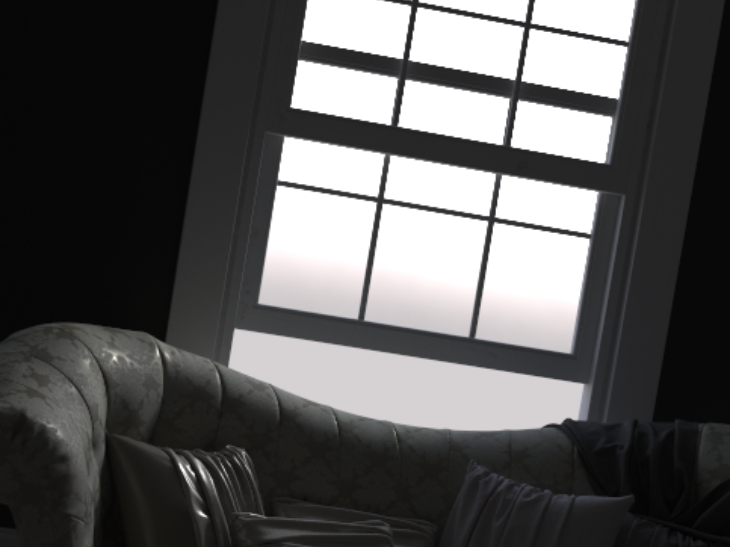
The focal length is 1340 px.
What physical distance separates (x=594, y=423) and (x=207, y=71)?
1830 millimetres

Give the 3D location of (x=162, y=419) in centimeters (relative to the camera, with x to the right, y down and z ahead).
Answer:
(-63, 45, 413)

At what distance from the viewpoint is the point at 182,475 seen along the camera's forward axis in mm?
3838

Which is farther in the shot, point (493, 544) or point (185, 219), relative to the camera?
point (185, 219)

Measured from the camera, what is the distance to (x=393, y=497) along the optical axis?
432 centimetres

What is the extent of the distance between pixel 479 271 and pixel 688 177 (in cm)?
84

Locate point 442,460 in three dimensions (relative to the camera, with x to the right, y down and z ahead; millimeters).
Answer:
(254, 617, 4419)

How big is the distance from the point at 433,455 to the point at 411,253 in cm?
91

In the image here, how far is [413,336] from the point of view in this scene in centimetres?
500

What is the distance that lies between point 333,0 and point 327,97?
0.35m

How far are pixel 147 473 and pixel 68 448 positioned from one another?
0.56m

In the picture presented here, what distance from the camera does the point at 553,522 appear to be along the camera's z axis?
4.07 m

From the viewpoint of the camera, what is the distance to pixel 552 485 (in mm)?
4411

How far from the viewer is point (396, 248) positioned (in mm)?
5021

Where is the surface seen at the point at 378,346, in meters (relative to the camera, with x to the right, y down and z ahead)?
(0.05, 0.27, 4.98)

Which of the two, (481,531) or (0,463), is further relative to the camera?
(481,531)

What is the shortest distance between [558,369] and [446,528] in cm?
107

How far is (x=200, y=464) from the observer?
394 centimetres

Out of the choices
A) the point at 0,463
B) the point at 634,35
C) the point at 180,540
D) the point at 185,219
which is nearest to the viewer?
the point at 0,463

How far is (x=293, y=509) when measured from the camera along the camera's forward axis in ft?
13.6

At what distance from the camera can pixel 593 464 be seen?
4.43 metres

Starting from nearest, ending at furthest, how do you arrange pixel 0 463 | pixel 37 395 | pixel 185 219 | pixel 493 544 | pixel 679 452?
pixel 0 463
pixel 37 395
pixel 493 544
pixel 679 452
pixel 185 219
